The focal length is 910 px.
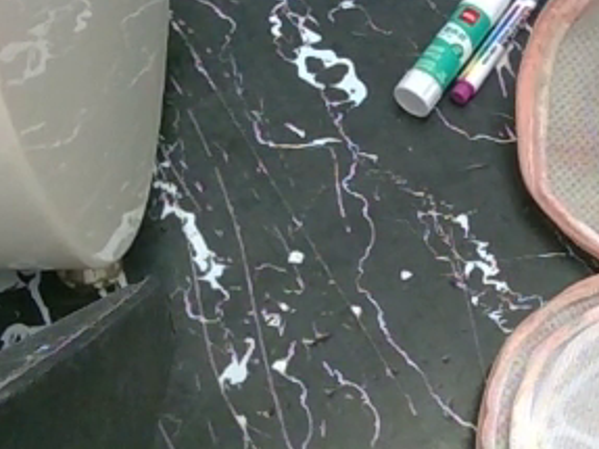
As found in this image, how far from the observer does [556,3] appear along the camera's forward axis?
401mm

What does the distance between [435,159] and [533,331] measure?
3.85 inches

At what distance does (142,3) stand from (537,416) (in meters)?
0.226

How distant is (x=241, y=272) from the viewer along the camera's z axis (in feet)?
1.312

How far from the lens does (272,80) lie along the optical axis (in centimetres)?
44.1

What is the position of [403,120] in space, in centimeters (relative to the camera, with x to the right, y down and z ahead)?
(5.1, -5.0, 42.7)

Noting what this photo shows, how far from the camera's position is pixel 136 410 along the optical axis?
0.141m

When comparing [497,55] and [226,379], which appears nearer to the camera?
[226,379]

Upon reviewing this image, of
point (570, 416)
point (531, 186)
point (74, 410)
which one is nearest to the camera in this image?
point (74, 410)

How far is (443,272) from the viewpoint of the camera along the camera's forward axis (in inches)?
15.45

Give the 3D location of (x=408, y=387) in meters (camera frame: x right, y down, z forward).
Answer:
(0.046, 0.067, 0.373)

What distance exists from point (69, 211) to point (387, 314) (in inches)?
6.03

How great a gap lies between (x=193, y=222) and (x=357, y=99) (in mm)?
97

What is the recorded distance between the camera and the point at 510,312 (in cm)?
38.2

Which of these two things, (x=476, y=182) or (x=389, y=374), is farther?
(x=476, y=182)

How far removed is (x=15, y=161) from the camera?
0.243 m

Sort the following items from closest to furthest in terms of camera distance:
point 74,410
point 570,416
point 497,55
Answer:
1. point 74,410
2. point 570,416
3. point 497,55

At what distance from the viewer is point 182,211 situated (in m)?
0.415

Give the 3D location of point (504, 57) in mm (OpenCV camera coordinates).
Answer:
(102, -83, 438)

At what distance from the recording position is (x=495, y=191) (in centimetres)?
40.7

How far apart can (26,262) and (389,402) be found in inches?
5.92

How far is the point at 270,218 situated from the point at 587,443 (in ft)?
0.549
